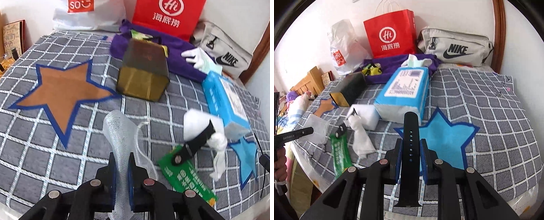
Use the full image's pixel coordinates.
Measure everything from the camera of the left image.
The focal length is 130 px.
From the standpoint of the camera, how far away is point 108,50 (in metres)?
0.311

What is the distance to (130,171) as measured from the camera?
0.295 ft

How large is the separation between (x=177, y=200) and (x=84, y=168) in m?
0.122

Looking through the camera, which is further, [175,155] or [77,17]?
[77,17]

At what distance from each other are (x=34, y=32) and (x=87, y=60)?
55.1 centimetres

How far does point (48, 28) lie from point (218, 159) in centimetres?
80.1

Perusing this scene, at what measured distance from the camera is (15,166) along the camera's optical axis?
10.9cm

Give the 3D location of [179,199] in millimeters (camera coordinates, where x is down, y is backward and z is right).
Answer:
(49, -61, 27)

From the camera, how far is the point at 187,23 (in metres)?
0.387

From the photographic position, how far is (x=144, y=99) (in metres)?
0.239

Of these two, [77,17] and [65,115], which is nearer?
[65,115]

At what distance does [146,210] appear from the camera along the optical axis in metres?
0.059

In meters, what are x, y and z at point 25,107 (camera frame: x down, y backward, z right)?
(-0.009, -0.164, -0.176)

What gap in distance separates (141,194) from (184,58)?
1.415ft

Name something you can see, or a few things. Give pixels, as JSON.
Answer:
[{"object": "limp mesh bag", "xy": [120, 132]}]

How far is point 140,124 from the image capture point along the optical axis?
0.204 m

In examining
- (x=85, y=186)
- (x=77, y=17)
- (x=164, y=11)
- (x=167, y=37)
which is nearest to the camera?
(x=85, y=186)

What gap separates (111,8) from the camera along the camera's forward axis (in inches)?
12.38
